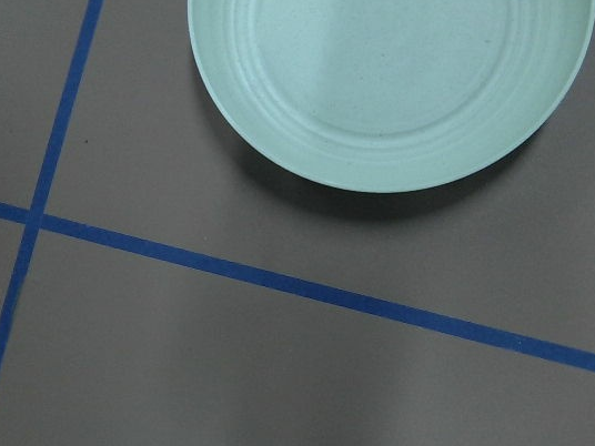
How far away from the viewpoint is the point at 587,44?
0.912 ft

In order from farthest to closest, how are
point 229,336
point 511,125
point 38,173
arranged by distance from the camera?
point 38,173 → point 229,336 → point 511,125

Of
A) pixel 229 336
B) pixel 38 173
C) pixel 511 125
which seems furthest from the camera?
pixel 38 173

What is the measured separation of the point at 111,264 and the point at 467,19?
0.27 meters

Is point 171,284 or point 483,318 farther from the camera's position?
point 171,284

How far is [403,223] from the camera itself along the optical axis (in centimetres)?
31.1

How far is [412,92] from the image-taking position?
312mm

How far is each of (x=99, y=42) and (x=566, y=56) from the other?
0.940ft

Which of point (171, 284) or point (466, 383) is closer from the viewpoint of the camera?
point (466, 383)

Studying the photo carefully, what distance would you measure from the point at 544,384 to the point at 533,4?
221mm

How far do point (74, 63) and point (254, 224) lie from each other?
0.16 meters

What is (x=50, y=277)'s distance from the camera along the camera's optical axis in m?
0.33

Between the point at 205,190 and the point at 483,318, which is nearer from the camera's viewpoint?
the point at 483,318

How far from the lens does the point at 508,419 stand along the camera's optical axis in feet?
0.97

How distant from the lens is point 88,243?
33.0cm

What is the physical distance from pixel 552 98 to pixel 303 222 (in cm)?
15.5

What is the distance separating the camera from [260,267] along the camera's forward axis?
12.49 inches

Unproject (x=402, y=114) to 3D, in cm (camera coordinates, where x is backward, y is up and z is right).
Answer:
(-31.1, 6.5, 6.3)

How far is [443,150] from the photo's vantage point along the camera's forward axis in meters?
0.30

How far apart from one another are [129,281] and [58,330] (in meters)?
0.06

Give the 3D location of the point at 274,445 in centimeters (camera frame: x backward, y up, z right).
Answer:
(-30.8, -13.5, -1.4)

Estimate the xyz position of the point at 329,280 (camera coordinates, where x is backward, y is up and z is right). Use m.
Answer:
(-0.312, -0.035, 0.019)

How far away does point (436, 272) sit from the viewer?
0.31 m
